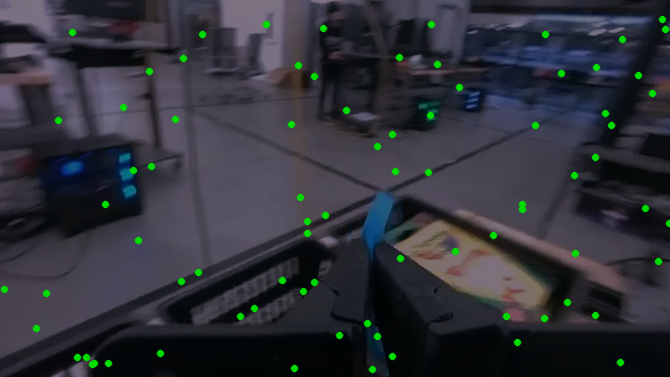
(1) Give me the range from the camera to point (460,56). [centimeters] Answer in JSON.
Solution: {"value_cm": 525}
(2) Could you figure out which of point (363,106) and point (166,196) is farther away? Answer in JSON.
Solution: {"value": "point (363,106)"}
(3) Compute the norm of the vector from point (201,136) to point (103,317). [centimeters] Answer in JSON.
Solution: {"value_cm": 251}
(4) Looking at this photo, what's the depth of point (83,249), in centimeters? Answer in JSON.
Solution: {"value_cm": 182}
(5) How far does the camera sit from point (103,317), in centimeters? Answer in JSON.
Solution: {"value_cm": 145}
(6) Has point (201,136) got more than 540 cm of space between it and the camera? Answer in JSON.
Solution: {"value": false}
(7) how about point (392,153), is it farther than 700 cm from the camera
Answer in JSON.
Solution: {"value": false}
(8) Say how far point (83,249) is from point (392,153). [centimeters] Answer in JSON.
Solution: {"value_cm": 280}
